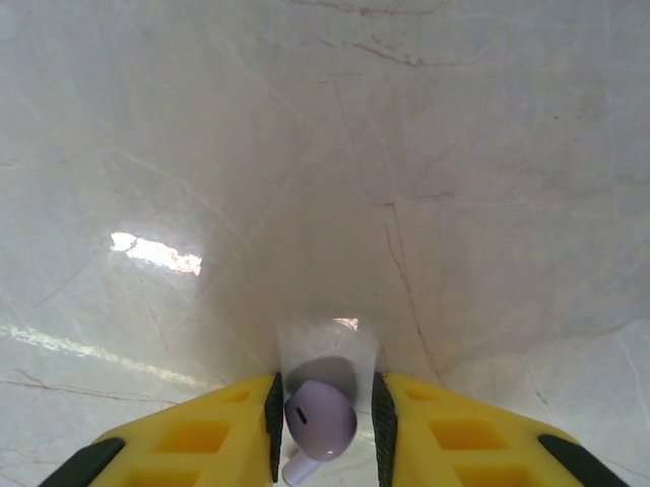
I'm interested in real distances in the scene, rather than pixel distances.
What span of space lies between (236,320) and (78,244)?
0.113 feet

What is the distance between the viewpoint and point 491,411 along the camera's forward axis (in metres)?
0.069

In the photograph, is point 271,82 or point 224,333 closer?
point 271,82

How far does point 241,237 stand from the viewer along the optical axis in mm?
76

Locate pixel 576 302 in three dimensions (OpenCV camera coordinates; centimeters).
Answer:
(5.2, 1.2, 8.0)

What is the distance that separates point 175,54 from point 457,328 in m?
0.073

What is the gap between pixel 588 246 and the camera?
2.93 inches

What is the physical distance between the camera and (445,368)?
0.088 m

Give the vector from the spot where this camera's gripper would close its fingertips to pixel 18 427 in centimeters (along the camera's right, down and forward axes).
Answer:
(-7.9, 1.2, 0.9)

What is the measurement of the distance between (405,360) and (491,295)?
0.023 m

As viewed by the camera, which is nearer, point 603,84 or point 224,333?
point 603,84

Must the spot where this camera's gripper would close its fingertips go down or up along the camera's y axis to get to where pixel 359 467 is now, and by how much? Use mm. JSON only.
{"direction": "down", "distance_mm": 23}

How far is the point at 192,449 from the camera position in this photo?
0.231 feet

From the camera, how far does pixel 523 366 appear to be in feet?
0.286

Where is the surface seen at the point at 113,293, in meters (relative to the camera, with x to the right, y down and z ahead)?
(-0.043, 0.010, 0.083)

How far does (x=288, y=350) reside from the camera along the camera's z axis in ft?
0.287

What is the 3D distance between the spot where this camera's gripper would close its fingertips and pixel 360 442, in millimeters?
18

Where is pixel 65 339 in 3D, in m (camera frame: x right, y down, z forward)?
(-0.057, 0.021, 0.089)

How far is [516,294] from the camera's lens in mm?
79

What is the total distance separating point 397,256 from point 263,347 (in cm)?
3.6

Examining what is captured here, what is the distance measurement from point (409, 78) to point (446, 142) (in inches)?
0.48

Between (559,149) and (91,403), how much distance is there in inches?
4.52

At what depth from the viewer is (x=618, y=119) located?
2.54 inches

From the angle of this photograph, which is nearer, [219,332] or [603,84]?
[603,84]

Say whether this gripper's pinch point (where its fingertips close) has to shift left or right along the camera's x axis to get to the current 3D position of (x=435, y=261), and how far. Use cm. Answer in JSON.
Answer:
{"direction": "right", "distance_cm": 2.1}
